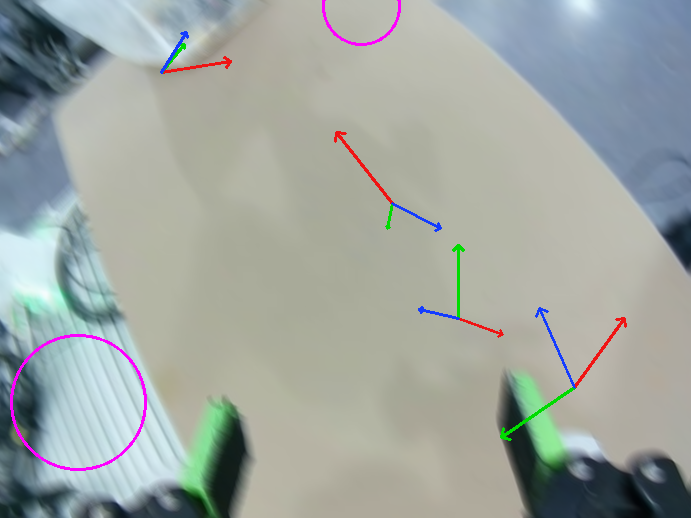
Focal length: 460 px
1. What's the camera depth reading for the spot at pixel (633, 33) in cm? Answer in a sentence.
Along the camera's viewing axis, the spot at pixel (633, 33) is 91.6 centimetres out.
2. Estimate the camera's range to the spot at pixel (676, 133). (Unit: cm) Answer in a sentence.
Seen from the camera, the spot at pixel (676, 133) lies at a depth of 84.0 centimetres.
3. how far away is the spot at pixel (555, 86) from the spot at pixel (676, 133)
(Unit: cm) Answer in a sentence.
As the crow flies, the spot at pixel (676, 133) to the spot at pixel (555, 86) is 30.9 centimetres.
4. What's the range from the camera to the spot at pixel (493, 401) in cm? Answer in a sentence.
The camera sees the spot at pixel (493, 401) at a depth of 39.6 centimetres.
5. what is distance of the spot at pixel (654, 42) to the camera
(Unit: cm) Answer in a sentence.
The spot at pixel (654, 42) lies at roughly 89.6 centimetres from the camera.
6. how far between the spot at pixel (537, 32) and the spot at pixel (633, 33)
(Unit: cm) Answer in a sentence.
As the crow flies, the spot at pixel (537, 32) to the spot at pixel (633, 33) is 26.5 centimetres.
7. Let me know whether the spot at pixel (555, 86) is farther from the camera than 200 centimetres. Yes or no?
no
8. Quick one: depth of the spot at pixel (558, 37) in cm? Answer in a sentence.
In camera coordinates, the spot at pixel (558, 37) has a depth of 97.1 centimetres.
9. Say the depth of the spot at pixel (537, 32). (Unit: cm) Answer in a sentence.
Measured from the camera, the spot at pixel (537, 32) is 98.8 centimetres away.
